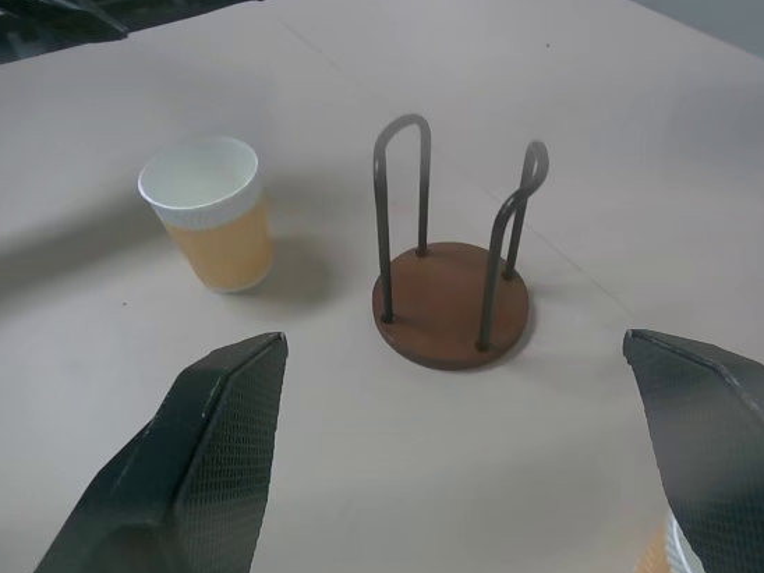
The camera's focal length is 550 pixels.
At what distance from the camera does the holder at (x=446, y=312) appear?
35.4cm

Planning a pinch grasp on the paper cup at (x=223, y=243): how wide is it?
6.5cm

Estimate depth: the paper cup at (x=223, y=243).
34.1cm

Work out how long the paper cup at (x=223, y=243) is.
9.7cm

